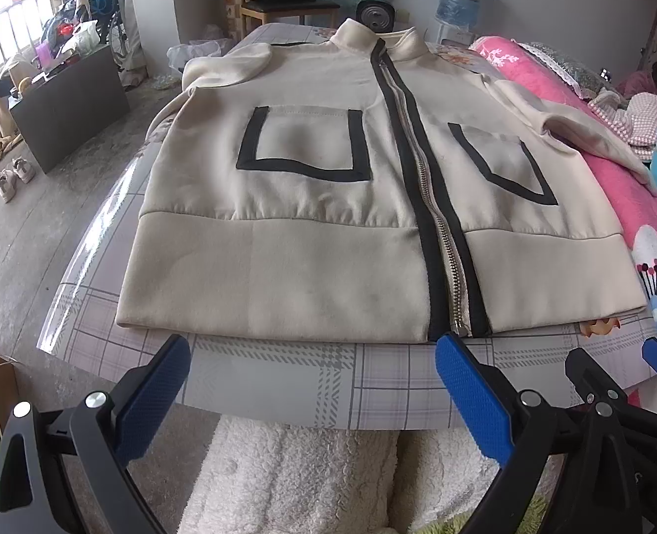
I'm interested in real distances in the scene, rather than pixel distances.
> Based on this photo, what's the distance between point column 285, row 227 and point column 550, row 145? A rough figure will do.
The vector from point column 285, row 227 to point column 550, row 145 has a length of 16 in.
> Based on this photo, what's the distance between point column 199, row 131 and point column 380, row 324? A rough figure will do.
The vector from point column 199, row 131 to point column 380, row 324 has a length of 10 in.
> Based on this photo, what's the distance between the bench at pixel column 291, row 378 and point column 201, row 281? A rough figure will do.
The vector from the bench at pixel column 291, row 378 to point column 201, row 281 has a length of 3 in.
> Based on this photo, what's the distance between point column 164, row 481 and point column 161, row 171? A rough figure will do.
The vector from point column 164, row 481 to point column 161, row 171 has a length of 25 in.
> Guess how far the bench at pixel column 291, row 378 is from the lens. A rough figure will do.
The depth of the bench at pixel column 291, row 378 is 7 in.
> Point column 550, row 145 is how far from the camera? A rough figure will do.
Point column 550, row 145 has a depth from the camera of 13 in.
